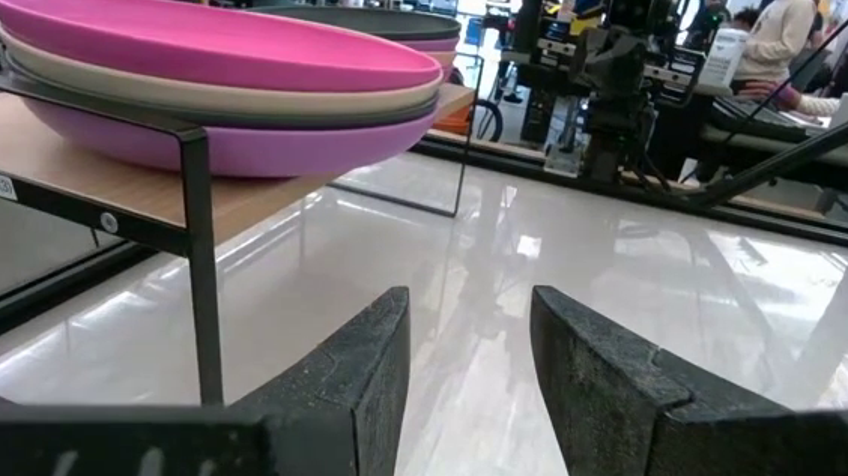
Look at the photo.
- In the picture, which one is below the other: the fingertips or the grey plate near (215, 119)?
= the fingertips
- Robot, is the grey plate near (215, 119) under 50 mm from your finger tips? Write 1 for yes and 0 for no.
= 0
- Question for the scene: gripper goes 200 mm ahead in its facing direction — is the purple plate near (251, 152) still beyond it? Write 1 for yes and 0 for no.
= 0
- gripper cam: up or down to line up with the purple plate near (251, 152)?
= up
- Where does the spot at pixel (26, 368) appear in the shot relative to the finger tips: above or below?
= below
